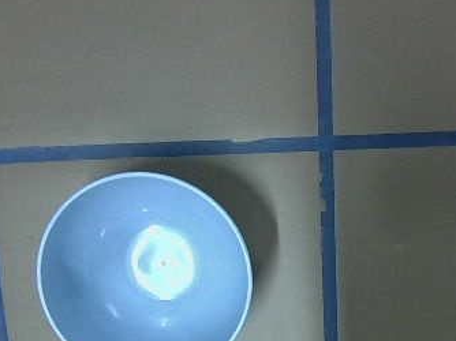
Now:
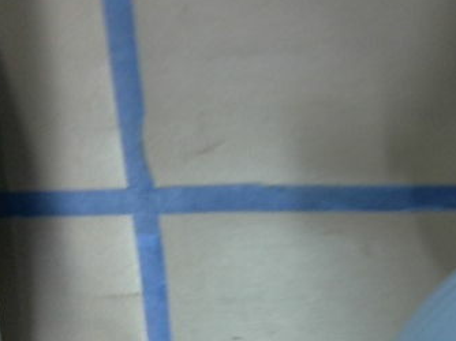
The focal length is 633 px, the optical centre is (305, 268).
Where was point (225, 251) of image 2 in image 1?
[21, 185]
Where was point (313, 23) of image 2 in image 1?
[54, 64]
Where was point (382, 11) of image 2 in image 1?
[86, 58]
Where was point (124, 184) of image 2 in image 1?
out of view
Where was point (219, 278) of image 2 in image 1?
[18, 201]
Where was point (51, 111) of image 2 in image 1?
out of view
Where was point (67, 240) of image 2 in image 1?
out of view
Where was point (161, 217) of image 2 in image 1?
out of view
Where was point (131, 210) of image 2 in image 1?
out of view
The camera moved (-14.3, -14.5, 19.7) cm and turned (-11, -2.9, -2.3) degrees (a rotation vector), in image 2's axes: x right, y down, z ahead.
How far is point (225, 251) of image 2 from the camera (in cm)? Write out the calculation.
Match in image 1: (21, 185)
Lens distortion: small
With the camera's turn undone = (21, 185) rotated by (11, 2.9, 2.3) degrees = (53, 49)
Disparity in y = 49 − 251 = -202 px
Pixels from centre = 49 − 268 = -219 px
Depth = (focal length × move down − pixels from centre × move ahead) ÷ disparity = (633 × (-14.5) − (-219) × 19.7) ÷ (-202) = (-9178.5 − (-4314.3)) ÷ (-202) = -4864.2 ÷ (-202) = 24.1 cm
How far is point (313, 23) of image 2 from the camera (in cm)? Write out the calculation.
Match in image 1: (54, 64)
Lens distortion: small
With the camera's turn undone = (54, 64) rotated by (11, 2.9, 2.3) degrees = (82, -86)
Disparity in x = 82 − 313 = -231 px
Pixels from centre = 82 − 305 = -223 px
Depth = (focal length × move right − pixels from centre × move ahead) ÷ disparity = (633 × (-14.3) − (-223) × 19.7) ÷ (-231) = (-9051.9 − (-4393.1)) ÷ (-231) = -4658.8 ÷ (-231) = 20.2 cm
